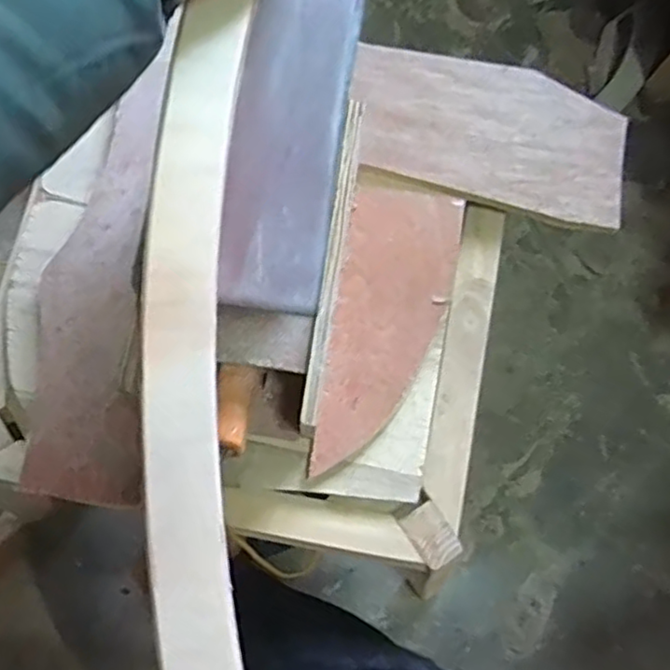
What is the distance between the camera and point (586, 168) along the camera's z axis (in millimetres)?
603

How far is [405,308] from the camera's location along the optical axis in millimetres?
563

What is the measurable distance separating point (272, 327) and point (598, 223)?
327mm

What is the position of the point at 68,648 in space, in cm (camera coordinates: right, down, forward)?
(-35.8, 42.1, 86.6)

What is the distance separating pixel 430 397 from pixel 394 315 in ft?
0.26

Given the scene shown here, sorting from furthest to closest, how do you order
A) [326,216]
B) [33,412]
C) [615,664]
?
1. [615,664]
2. [33,412]
3. [326,216]

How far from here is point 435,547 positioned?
0.54 m

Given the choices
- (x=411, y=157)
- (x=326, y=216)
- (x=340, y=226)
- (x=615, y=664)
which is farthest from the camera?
(x=615, y=664)

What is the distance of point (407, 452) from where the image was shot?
1.803 ft

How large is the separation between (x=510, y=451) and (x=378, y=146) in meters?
0.54

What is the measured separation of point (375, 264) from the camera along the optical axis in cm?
57.0

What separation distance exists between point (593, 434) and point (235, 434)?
678 millimetres

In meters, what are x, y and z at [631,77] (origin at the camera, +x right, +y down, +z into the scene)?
(0.478, -0.415, 1.041)

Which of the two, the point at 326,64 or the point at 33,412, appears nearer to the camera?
the point at 326,64

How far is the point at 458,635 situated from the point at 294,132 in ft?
2.48

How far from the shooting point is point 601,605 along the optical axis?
2.920 ft

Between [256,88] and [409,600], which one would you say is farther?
[409,600]

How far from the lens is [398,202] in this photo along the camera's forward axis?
58.6 centimetres

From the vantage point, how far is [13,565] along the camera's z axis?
0.86m

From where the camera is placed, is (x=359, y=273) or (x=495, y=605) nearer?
(x=359, y=273)

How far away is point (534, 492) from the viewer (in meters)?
0.93

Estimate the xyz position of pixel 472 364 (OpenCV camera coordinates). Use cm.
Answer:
(12.4, 2.6, 58.1)

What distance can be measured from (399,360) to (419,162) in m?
0.19
